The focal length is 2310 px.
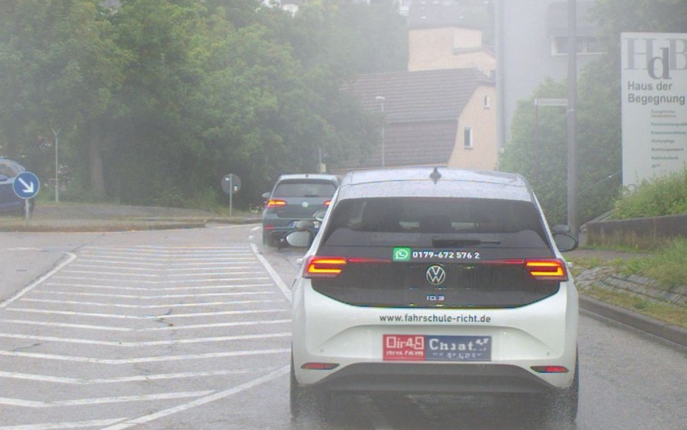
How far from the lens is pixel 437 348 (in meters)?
13.3

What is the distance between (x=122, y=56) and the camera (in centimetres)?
7162

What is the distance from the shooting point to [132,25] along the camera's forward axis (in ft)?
261

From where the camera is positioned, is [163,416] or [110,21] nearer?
[163,416]

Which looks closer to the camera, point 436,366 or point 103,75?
point 436,366

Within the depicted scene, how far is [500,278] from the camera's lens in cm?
1326

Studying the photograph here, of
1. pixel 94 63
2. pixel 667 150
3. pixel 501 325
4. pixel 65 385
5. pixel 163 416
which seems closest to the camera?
pixel 501 325

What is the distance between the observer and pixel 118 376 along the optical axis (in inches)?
656

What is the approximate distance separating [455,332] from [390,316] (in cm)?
38

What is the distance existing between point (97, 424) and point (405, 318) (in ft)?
6.48

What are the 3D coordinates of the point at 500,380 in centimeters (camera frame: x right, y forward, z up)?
(90, 1320, -94)

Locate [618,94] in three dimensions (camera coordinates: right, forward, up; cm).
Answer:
(599, 5028, 262)

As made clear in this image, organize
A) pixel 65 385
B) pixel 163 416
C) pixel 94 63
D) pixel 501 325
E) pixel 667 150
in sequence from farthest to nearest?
pixel 94 63 → pixel 667 150 → pixel 65 385 → pixel 163 416 → pixel 501 325

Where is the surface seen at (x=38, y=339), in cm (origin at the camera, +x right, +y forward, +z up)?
(-266, 2009, -108)

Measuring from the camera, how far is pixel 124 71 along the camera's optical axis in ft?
232

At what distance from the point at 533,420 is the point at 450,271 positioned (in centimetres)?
101

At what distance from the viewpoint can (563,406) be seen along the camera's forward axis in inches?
526

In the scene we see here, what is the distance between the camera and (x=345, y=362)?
43.5 ft

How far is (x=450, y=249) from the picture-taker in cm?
1330

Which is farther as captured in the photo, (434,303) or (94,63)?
(94,63)

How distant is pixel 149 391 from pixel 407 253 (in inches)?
129

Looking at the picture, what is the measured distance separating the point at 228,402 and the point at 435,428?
213cm

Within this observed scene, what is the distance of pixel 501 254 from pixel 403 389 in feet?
3.12
